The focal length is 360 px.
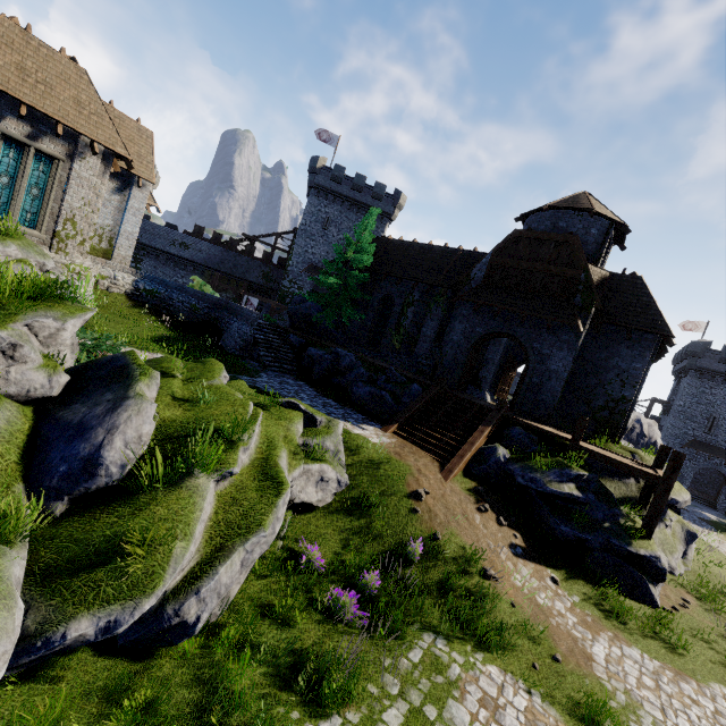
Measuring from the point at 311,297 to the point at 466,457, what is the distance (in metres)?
15.0

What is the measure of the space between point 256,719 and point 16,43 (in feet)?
81.3

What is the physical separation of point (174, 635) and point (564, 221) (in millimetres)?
24220

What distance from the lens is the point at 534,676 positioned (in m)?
7.34

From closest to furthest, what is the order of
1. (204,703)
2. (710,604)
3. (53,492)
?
1. (204,703)
2. (53,492)
3. (710,604)

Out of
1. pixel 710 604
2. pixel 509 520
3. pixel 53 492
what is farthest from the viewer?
pixel 710 604

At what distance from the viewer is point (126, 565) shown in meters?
5.07

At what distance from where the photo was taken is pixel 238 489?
7141 mm

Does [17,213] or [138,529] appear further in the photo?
[17,213]

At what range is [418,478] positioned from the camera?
11.7 m

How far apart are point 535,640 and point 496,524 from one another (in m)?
3.52

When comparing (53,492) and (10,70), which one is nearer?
(53,492)

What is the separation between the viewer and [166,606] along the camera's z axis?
534cm

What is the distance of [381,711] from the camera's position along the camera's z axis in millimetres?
5613

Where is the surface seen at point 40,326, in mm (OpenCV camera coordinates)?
(-6039, -690, 6793)

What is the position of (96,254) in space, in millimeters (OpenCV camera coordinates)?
(-15687, -6388, 21406)

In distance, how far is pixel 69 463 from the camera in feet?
18.5

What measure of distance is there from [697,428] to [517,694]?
4819cm

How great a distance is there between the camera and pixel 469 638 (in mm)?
7664

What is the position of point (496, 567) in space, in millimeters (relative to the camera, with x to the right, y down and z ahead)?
(3678, 5649, 10016)

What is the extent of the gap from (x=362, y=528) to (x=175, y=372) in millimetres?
6416

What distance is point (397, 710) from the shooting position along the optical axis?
225 inches

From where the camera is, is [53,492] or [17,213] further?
[17,213]
